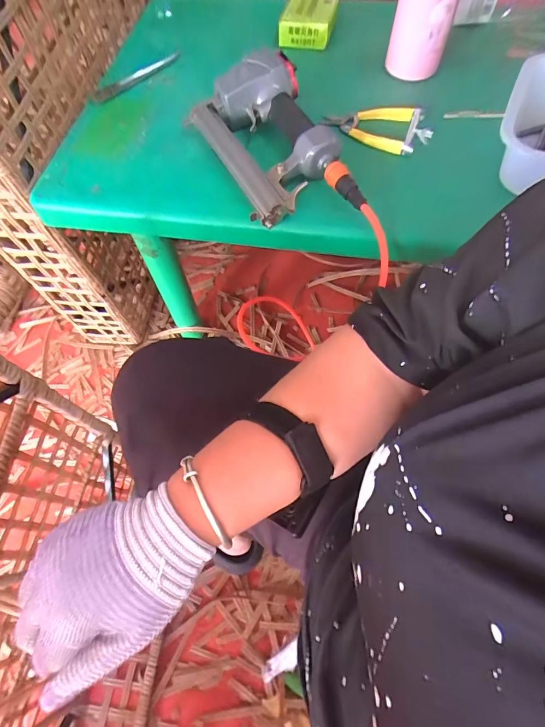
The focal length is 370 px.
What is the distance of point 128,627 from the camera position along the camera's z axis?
21.1 centimetres

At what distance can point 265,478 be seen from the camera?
24.7 cm

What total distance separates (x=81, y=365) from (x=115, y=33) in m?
0.719

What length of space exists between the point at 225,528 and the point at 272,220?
347mm

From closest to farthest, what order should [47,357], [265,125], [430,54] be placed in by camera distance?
[265,125] → [430,54] → [47,357]

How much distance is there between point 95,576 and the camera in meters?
0.212

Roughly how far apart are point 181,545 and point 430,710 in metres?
0.145

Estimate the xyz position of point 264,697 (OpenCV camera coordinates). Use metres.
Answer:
(-0.015, 0.592, 0.662)

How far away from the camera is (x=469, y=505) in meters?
0.155

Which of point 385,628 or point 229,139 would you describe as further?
point 229,139

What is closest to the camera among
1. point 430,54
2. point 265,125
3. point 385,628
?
point 385,628

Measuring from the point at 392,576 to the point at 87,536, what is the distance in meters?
0.179

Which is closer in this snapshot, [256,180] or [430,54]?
[256,180]

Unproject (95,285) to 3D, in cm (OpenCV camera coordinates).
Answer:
(-33.5, -14.8, 70.6)

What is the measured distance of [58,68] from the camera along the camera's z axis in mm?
561

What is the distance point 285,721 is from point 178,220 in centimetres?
82.6

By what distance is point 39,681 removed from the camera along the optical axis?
0.211m

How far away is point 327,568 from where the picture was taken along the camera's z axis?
293mm

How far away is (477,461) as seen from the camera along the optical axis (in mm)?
162

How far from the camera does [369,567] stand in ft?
0.630

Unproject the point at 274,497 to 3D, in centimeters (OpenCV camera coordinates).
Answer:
(0.1, 9.0, 25.1)

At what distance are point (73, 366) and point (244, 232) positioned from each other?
0.650m
